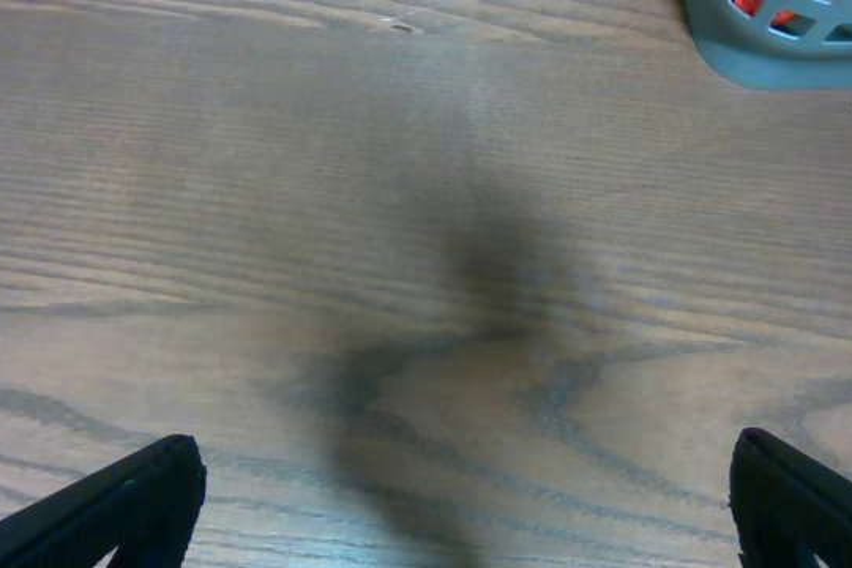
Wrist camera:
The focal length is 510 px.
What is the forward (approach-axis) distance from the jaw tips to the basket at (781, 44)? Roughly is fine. 23 centimeters forward.
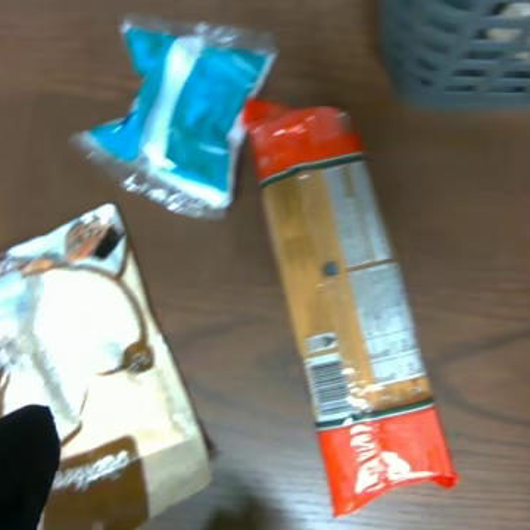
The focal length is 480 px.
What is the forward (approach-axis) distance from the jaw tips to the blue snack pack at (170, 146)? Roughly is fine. 26 centimeters forward.
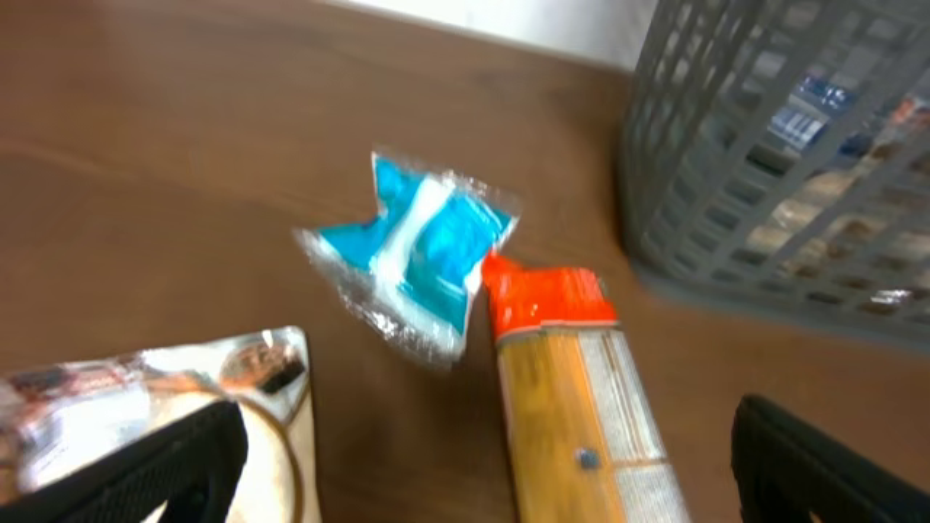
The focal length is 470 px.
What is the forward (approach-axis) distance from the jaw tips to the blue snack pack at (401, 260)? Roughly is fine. 17 centimeters forward.
